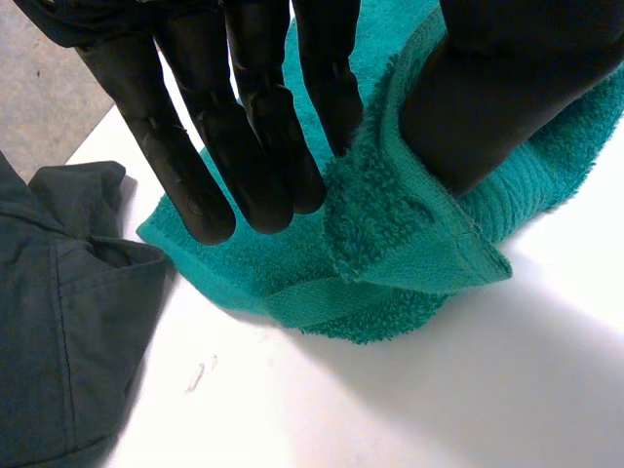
Input: What depth would a depth sensor at the camera report for the point at 197,331?
Output: 21.9 cm
Input: What depth would a depth sensor at the camera report for the point at 46,43?
Output: 55.2 cm
Input: What depth would a depth sensor at the camera report for the point at 42,274?
Output: 20.7 cm
Input: What depth would a depth sensor at the camera report for the point at 587,425?
Output: 12.7 cm
